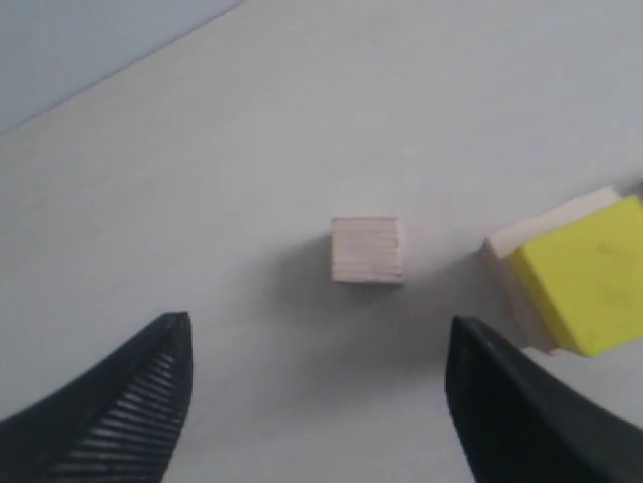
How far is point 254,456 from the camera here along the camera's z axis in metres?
0.399

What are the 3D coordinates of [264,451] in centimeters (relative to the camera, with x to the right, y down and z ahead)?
(-4.4, 18.5, 39.8)

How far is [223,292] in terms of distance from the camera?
0.432 m

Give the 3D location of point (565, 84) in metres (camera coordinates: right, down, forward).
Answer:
(0.194, -0.107, 0.395)

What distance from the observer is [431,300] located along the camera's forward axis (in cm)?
38.8

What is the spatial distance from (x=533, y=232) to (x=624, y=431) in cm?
24.7

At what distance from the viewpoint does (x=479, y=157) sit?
40.0 centimetres

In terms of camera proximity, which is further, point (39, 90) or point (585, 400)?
point (39, 90)

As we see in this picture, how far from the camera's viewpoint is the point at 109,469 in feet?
0.251

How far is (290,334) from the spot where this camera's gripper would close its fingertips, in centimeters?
29.9

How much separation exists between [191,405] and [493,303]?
0.261 metres

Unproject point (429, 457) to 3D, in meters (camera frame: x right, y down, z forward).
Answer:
(0.081, 0.175, 0.368)

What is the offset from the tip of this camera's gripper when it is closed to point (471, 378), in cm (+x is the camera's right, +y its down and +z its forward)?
(3.0, 0.1, -1.6)

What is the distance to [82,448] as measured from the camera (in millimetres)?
68

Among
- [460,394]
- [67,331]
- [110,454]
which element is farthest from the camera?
[67,331]

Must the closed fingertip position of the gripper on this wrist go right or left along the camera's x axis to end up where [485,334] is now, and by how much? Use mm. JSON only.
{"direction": "right", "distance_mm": 34}

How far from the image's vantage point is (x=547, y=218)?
0.304m

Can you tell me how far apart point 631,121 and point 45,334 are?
533 millimetres

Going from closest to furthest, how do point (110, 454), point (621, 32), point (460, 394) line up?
point (110, 454), point (460, 394), point (621, 32)

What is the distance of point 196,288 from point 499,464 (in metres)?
0.376

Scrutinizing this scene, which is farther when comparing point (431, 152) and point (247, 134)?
point (247, 134)

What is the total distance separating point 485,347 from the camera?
0.100 meters

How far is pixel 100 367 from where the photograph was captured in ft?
0.290

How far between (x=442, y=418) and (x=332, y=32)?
33.8 centimetres

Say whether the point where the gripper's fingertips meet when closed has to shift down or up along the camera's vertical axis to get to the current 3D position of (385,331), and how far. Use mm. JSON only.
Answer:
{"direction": "down", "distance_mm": 57}

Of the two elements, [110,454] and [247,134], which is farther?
[247,134]

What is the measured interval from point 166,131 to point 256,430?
11.12 inches
